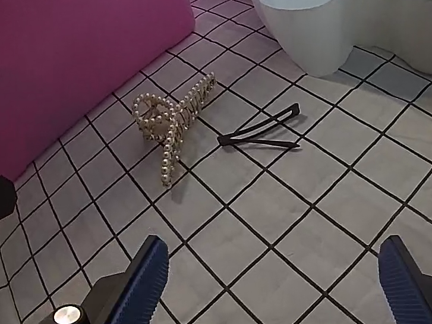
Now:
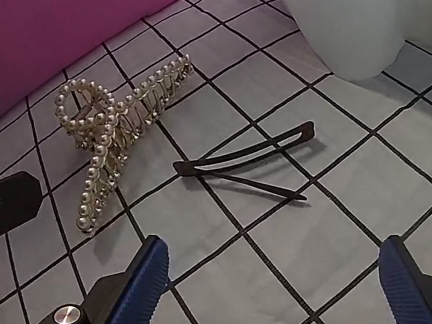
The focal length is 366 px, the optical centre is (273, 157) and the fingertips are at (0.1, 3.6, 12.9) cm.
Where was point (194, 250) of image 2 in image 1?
[237, 184]
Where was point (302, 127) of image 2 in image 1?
[291, 107]
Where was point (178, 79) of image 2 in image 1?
[207, 89]
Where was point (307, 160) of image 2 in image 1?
[297, 126]
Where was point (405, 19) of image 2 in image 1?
[350, 33]
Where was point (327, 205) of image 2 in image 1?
[312, 147]
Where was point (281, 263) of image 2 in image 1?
[290, 180]
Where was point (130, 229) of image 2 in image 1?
[194, 181]
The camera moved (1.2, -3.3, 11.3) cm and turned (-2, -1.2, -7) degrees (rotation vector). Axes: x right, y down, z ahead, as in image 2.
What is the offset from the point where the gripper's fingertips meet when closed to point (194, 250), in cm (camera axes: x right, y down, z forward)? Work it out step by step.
Same point in image 1: (237, 184)
Lens distortion: small
Corrected for the turn = (237, 184) rotated by (2, 1.2, 7) degrees = (243, 167)
Shift in y = 167 - 250 = -83 px
Pixels from centre = 167 - 157 = 10 px
Depth = (focal length × move down - pixels from centre × move ahead) / shift = (366 × (-3.3) - 10 × 11.3) / (-83) = (-1207.8 - 113) / (-83) = -1320.8 / (-83) = 15.9 cm
Right of the camera ≈ -3.5 cm
Down from the camera ≈ 4.2 cm
From the fingertips = (right, down, depth) - fingertips = (-3.5, 4.2, 15.9) - (0.1, 3.6, 12.9) = (-3.6, 0.6, 3.0) cm
Between the fingers? no
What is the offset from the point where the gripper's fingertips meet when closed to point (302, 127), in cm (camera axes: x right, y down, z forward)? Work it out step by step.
Same point in image 1: (291, 107)
Lens distortion: small
Corrected for the turn = (291, 107) rotated by (2, 1.2, 7) degrees = (306, 97)
Shift in y = 97 - 127 = -30 px
Pixels from centre = 97 - 157 = -60 px
Depth = (focal length × move down - pixels from centre × move ahead) / shift = (366 × (-3.3) - (-60) × 11.3) / (-30) = (-1207.8 - (-678)) / (-30) = -529.8 / (-30) = 17.7 cm
Right of the camera = (x - centre x) × depth / focal length = (302 - 273) × 17.7 / 366 = 1.4 cm
Down from the camera = (y - centre y) × depth / focal length = (127 - 157) × 17.7 / 366 = -1.5 cm
From the fingertips = (right, down, depth) - fingertips = (1.4, -1.5, 17.7) - (0.1, 3.6, 12.9) = (1.3, -5.1, 4.8) cm
Between the fingers? no
